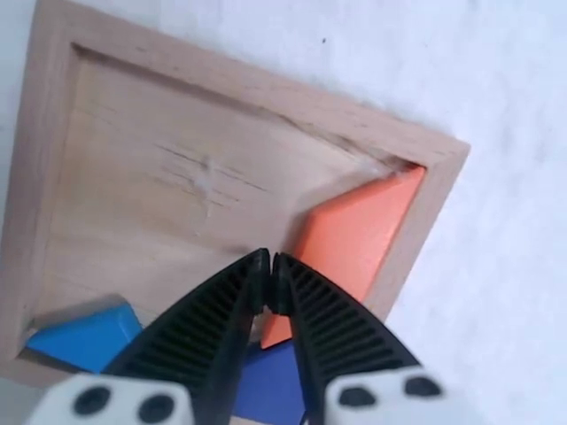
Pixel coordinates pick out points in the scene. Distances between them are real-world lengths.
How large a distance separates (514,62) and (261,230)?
82mm

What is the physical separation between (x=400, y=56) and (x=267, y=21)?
0.04m

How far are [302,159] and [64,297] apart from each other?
0.279ft

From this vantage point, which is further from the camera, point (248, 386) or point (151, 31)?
point (248, 386)

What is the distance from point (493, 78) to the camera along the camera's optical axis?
0.351 feet

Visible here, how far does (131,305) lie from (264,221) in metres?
0.05

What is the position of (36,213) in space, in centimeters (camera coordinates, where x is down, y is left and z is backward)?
(0.0, 7.3, -11.4)

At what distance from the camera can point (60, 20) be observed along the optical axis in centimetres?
9.3

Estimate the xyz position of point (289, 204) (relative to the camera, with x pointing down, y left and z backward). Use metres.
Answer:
(-0.002, 0.001, -0.116)

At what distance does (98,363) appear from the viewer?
0.405 feet

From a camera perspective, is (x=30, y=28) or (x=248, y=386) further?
(x=248, y=386)

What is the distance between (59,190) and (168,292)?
43 millimetres

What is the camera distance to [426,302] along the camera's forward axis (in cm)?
12.9

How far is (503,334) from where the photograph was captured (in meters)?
0.13

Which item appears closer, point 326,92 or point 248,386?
point 326,92

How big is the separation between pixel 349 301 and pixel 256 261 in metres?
0.03

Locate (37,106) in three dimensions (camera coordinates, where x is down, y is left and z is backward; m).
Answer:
(-0.027, 0.065, -0.102)

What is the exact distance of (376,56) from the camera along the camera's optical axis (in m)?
0.10

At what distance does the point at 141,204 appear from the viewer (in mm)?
115

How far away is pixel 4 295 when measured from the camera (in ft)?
0.39

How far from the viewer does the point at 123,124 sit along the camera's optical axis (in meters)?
0.11
